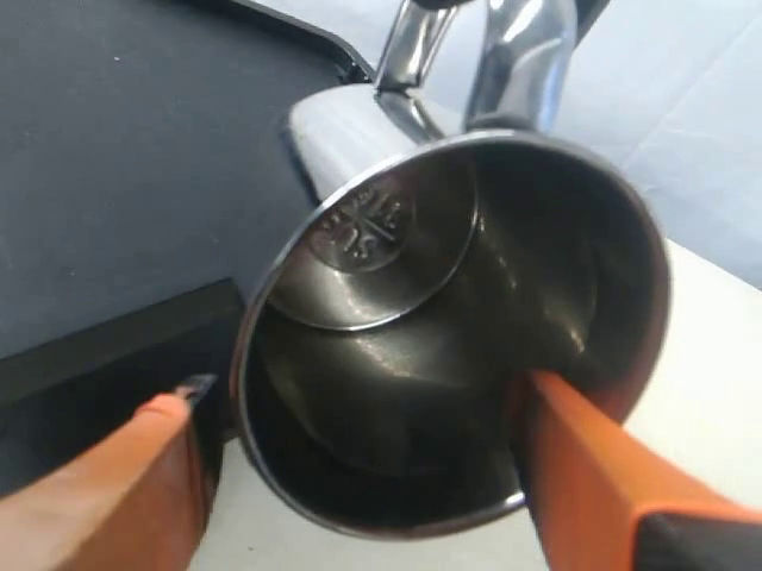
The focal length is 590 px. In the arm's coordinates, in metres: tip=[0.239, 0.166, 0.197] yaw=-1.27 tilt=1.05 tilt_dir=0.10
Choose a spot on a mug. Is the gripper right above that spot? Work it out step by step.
Mug: at (392, 356)
Going straight down, the gripper lands at: (345, 452)
Offset right in the image ~ 0.013 m
Offset up in the image ~ 0.027 m
Image right, in the arm's axes = (cos(yaw), sin(yaw)) = (cos(-1.27), sin(-1.27)) = (0.296, -0.955)
Image up, in the arm's axes = (-sin(yaw), cos(yaw)) = (0.955, 0.296)
Move = offset right * image right + offset up * image up = 0.013 * (0.296, -0.955) + 0.027 * (0.955, 0.296) = (0.030, -0.004) m
Target = tip + move = (0.239, 0.166) + (0.030, -0.004) = (0.269, 0.162) m
Distance to move = sqrt(0.030**2 + (-0.004)**2) = 0.030 m
Lined up (within 0.02 m)? 0.030 >= 0.02, so no
